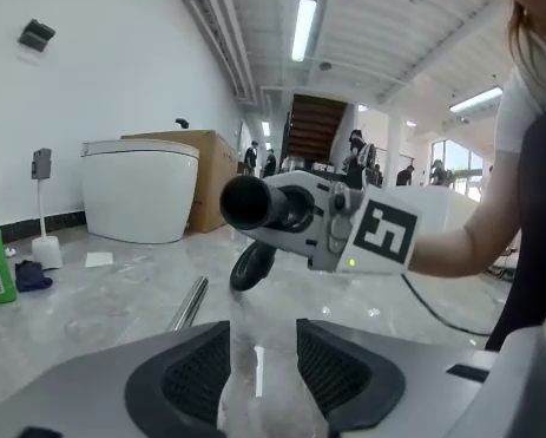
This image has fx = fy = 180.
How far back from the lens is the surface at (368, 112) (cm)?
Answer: Roughly 378.0 centimeters
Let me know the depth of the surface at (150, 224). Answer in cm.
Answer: Roughly 73.2 centimeters
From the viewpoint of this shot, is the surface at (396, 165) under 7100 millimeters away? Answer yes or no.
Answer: Yes
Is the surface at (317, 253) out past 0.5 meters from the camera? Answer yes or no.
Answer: No
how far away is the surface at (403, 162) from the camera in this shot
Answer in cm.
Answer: Roughly 405.9 centimeters
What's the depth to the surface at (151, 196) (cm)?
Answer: Roughly 70.5 centimeters
